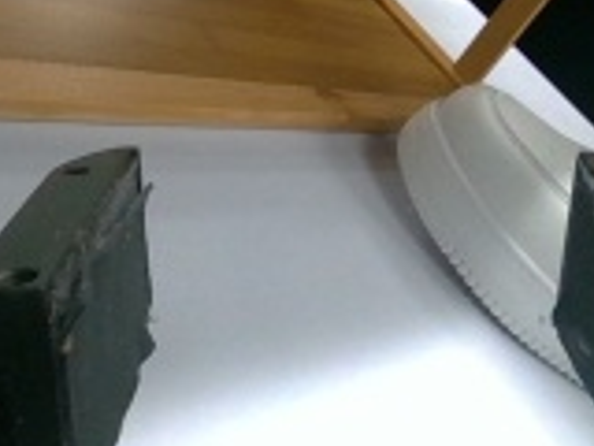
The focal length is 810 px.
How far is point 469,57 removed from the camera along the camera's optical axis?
1.620ft

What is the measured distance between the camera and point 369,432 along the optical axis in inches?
9.75

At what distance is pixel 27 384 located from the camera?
78 mm

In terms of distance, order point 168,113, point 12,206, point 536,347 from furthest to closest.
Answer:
point 536,347 → point 168,113 → point 12,206

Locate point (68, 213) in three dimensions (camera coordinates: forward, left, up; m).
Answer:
(0.088, 0.025, 0.001)

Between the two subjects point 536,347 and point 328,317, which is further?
point 536,347

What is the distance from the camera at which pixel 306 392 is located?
0.245m

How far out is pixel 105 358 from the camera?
0.091 metres

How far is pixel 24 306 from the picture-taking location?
0.075 meters

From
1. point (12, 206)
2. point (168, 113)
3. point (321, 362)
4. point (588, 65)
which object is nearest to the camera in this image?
point (12, 206)

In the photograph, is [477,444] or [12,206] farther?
[477,444]

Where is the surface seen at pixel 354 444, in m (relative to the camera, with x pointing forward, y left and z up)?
(0.241, -0.017, -0.066)

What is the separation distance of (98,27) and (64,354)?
0.873 ft

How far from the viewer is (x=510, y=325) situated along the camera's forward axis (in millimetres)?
327

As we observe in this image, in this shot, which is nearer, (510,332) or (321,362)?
(321,362)

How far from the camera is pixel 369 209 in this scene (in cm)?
34.2

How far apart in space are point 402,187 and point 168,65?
120 millimetres

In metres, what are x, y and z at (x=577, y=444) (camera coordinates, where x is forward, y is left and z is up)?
(0.302, -0.106, -0.084)

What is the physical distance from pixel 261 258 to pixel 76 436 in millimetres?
199

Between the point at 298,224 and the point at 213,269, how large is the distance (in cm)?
5.4

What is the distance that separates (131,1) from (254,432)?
0.210 meters

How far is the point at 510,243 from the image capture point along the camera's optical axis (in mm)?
325

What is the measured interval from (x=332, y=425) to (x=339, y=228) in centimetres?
9.8
